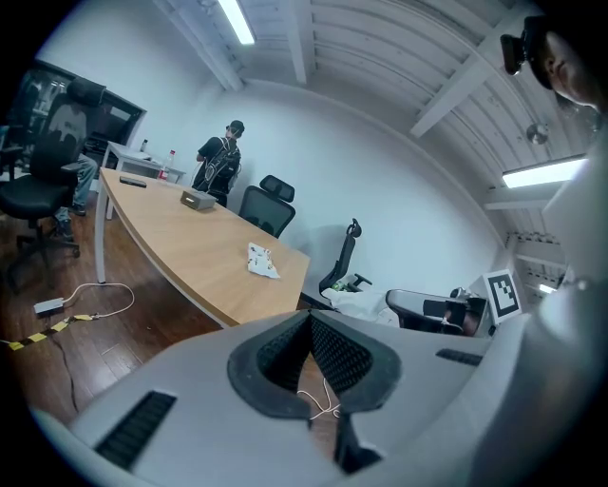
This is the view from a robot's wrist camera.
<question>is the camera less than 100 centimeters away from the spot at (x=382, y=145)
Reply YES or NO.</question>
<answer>NO</answer>
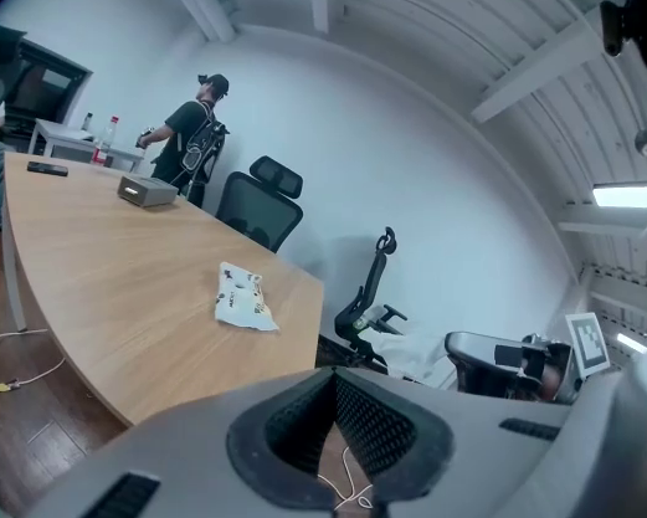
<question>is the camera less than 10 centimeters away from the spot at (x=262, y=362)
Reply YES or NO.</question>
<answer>NO</answer>
